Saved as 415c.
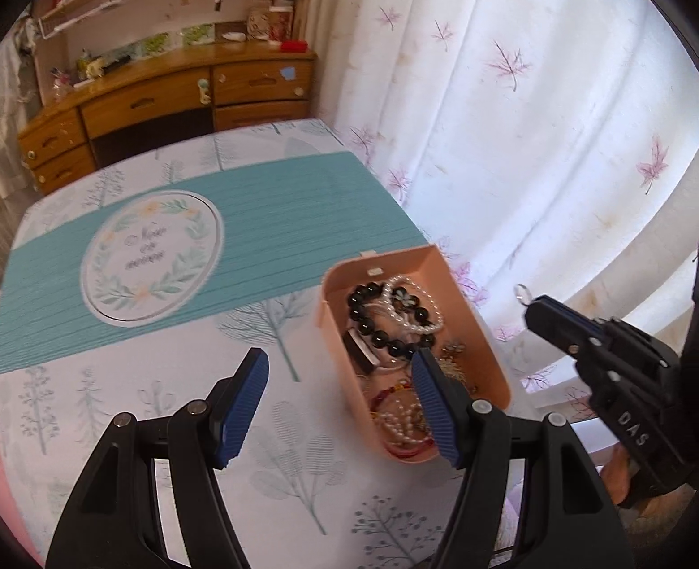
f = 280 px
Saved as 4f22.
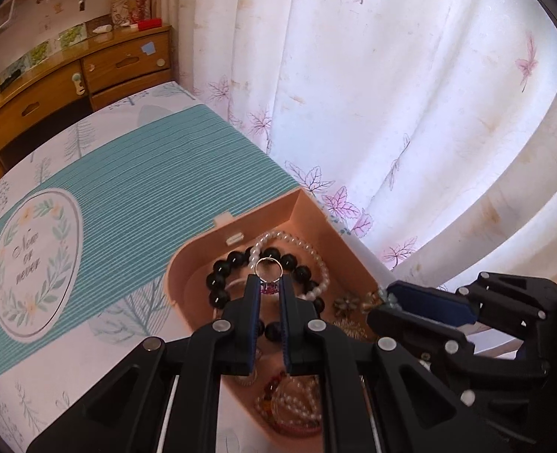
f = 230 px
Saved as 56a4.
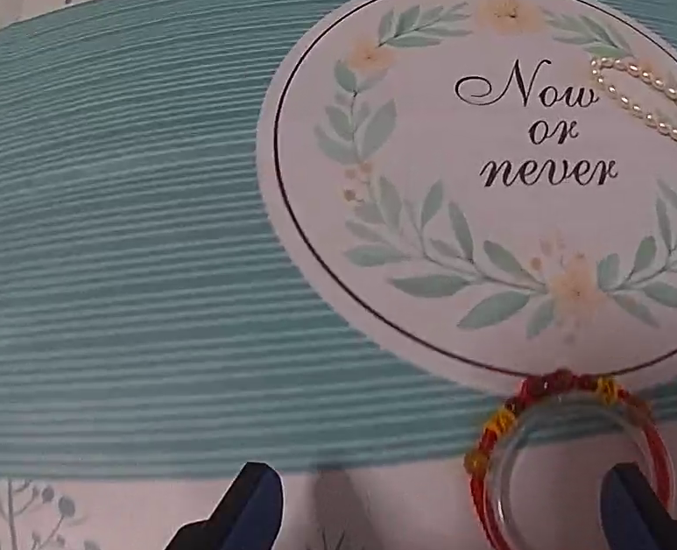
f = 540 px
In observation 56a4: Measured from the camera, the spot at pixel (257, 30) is twenty-two centimetres away.
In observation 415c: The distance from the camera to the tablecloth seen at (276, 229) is thirty-one centimetres.
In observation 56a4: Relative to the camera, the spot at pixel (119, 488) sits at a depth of fourteen centimetres.
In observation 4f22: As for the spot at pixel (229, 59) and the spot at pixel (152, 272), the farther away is the spot at pixel (229, 59).
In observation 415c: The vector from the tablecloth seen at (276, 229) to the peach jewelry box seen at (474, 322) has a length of twenty-four centimetres.
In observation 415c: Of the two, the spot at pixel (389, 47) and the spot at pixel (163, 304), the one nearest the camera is the spot at pixel (163, 304).
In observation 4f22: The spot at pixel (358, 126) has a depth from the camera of thirty centimetres.
